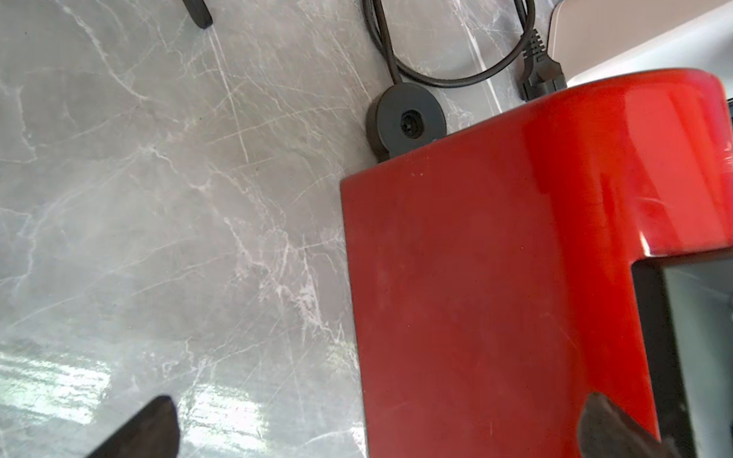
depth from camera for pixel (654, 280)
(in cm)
Close to 11.9 centimeters.

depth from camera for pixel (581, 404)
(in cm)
Close to 13.9 centimeters.

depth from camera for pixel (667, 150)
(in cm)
Close to 12.4 centimeters.

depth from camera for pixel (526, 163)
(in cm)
Close to 14.6 centimeters.

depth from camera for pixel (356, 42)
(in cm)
Close to 29.3 centimeters.

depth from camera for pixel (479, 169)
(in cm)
Close to 16.7 centimeters.

